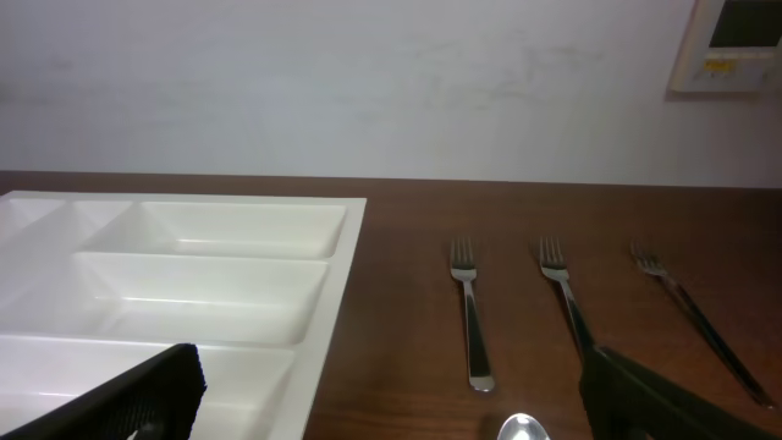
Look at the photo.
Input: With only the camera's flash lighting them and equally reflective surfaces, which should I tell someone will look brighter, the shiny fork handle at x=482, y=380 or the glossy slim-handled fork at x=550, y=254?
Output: The shiny fork handle.
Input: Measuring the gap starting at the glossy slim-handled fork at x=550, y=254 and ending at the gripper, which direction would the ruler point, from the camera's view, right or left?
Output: Left.
